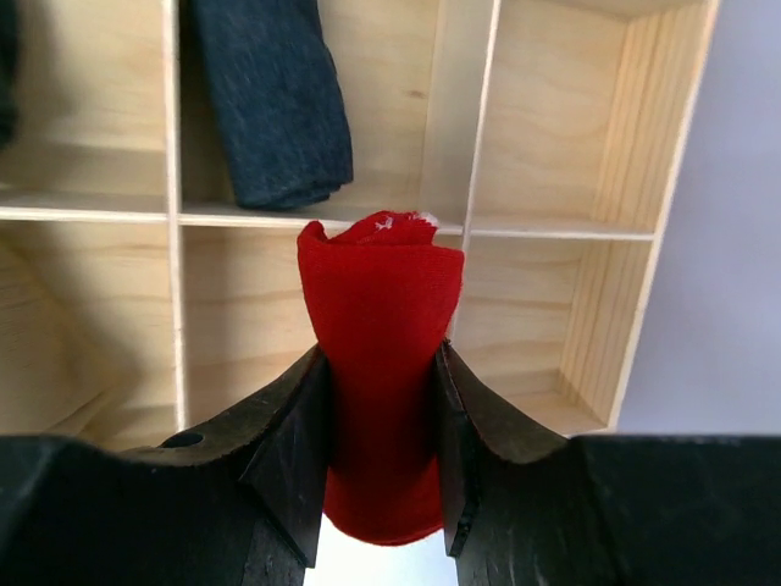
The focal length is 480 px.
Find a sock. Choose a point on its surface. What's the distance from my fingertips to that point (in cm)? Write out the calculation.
Where the fingertips would meet: at (383, 350), depth: about 14.9 cm
Sock: at (381, 287), depth: about 11.6 cm
Ahead = object depth - fingertip depth = 11.6 - 14.9 = -3.3 cm
Right of the fingertips: about 0.1 cm
Down from the fingertips: about -1.9 cm
Distance = sqrt(ahead^2 + right^2 + down^2) = sqrt((-3.3)^2 + 0.1^2 + (-1.9)^2) = 3.8 cm
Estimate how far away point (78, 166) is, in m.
0.181
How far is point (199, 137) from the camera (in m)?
0.195
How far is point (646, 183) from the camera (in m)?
0.238
